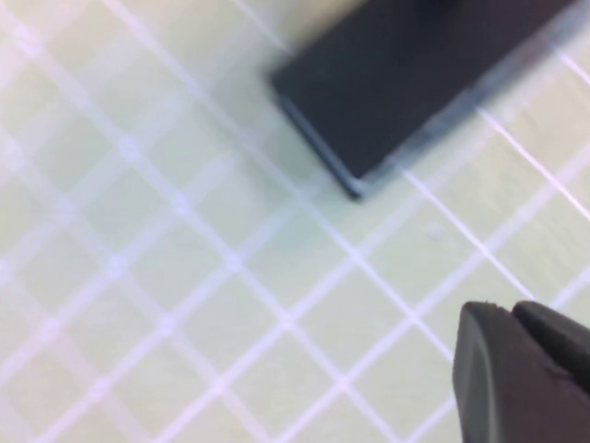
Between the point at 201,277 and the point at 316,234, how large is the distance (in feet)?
0.206

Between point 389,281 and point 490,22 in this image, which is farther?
point 389,281

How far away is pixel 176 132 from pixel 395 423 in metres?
0.183

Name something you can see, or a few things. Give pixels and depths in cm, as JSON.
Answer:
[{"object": "case", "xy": [414, 83], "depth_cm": 24.6}]

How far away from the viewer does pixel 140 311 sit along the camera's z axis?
0.941 ft

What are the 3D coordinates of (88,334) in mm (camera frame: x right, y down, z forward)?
(-104, 54, 289)

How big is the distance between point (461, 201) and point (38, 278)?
0.221 m

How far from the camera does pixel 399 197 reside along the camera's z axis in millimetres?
278

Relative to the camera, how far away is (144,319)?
0.939ft

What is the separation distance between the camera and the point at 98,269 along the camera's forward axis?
0.956 feet

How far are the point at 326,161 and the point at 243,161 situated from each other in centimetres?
4.3

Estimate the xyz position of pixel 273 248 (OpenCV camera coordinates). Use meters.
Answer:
(-0.009, 0.010, 0.282)

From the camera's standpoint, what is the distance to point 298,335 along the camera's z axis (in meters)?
0.277

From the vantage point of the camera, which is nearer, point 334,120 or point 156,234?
point 334,120

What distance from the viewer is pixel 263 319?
280 mm

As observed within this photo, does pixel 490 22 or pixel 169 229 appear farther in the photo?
pixel 169 229

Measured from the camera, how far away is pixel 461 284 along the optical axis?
0.890 feet

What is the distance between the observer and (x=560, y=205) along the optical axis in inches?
10.64
